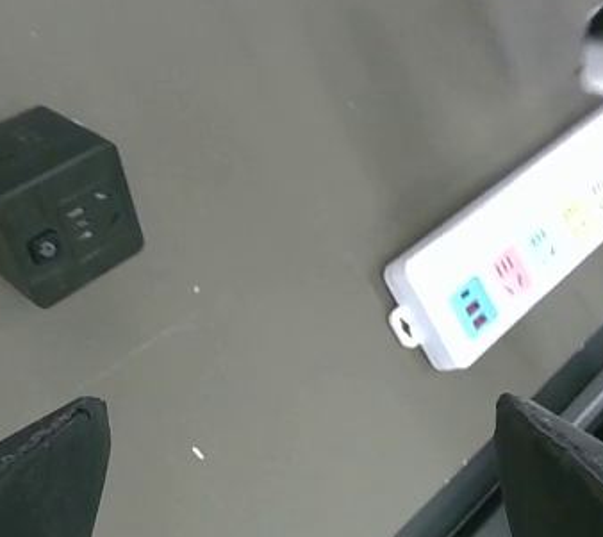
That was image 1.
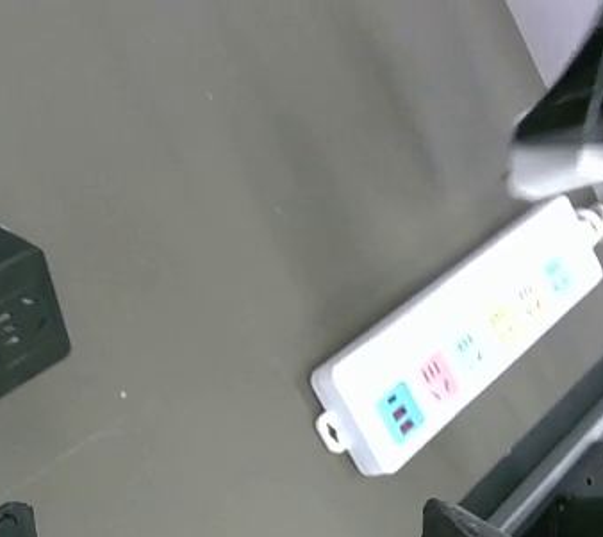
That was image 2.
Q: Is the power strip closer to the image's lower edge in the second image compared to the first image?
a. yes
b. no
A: a
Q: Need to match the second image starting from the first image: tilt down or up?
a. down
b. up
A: b
